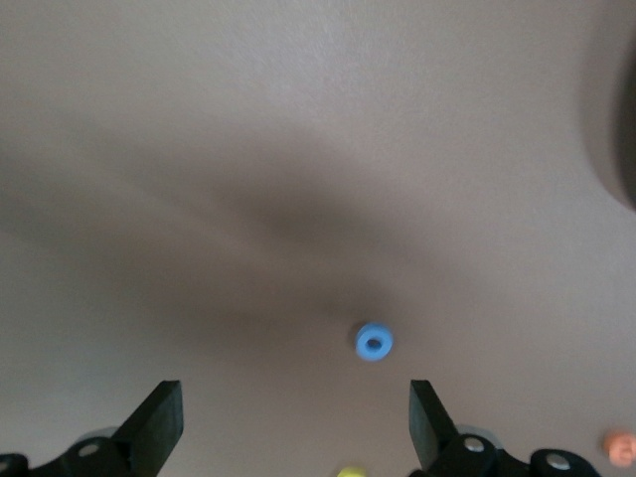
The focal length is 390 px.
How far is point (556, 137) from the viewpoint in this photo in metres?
0.233

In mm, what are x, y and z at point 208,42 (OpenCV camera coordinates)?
(-61, -108, 206)

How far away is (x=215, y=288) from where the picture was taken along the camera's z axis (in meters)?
0.252

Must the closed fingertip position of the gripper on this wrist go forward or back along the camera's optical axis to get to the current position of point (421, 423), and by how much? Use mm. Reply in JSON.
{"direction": "back", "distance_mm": 34}

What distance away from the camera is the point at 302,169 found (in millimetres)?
231

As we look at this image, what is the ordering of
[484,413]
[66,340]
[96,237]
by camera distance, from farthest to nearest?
[484,413]
[66,340]
[96,237]

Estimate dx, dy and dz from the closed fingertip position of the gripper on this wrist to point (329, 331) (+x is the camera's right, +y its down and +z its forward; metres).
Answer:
(0.016, -0.001, 0.104)

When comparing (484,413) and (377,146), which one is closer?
(377,146)

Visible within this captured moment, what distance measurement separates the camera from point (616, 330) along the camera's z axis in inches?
11.09

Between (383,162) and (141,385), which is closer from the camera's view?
(383,162)

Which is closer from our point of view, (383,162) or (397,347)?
(383,162)

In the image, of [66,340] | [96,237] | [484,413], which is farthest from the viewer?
[484,413]

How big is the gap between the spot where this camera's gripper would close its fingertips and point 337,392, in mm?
132

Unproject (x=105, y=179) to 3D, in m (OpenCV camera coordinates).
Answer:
(-0.127, -0.037, 0.225)

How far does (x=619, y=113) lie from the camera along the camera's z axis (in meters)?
0.231

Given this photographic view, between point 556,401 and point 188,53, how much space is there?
35.7cm

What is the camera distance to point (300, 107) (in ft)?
0.720

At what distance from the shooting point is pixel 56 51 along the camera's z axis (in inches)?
7.98

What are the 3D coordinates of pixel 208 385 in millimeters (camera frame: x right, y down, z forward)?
(-81, 102, 276)

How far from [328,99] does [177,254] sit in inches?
5.22

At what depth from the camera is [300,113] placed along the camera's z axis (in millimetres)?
221

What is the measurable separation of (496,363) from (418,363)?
0.059 m

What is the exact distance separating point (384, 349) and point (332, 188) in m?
0.117

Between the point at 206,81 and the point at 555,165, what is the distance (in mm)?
215

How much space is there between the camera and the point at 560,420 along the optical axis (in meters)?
0.307

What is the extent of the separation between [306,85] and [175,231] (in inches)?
4.62

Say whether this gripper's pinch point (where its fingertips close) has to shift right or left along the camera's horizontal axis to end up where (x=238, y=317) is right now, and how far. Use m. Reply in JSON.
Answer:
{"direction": "left", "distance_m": 0.046}
